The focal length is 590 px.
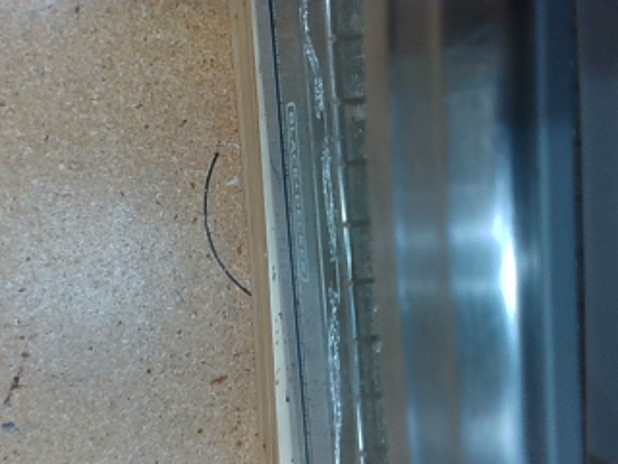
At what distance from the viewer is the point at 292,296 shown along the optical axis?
0.238 meters

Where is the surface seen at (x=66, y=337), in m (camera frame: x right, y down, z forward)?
(-0.122, 0.052, 0.289)

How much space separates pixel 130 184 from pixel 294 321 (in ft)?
0.368

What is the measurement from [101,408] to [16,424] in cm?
3.9

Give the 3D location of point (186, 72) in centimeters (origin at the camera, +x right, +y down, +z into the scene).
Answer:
(-6.4, -7.7, 29.0)

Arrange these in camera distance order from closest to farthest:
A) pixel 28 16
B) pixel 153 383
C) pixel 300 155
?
pixel 300 155, pixel 28 16, pixel 153 383

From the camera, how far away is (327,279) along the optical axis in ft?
0.750

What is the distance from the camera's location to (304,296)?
23.5 centimetres

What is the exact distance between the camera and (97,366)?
29.4cm

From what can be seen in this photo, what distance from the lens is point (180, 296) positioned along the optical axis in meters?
0.301

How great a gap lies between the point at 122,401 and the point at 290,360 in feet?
0.355

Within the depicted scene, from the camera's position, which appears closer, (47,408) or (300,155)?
(300,155)

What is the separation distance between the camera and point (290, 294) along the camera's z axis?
239mm

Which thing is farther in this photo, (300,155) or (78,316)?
(78,316)

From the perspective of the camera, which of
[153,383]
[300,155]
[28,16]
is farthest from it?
[153,383]

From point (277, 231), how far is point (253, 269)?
6.5 centimetres

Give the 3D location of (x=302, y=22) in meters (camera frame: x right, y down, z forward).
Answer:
(-0.006, -0.076, 0.217)

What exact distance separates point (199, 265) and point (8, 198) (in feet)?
0.305

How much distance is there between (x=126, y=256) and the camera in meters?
0.292

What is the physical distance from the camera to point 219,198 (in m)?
0.301

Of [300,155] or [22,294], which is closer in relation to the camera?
[300,155]

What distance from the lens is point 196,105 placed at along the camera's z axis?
0.960 ft

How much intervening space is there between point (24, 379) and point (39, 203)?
3.35 inches
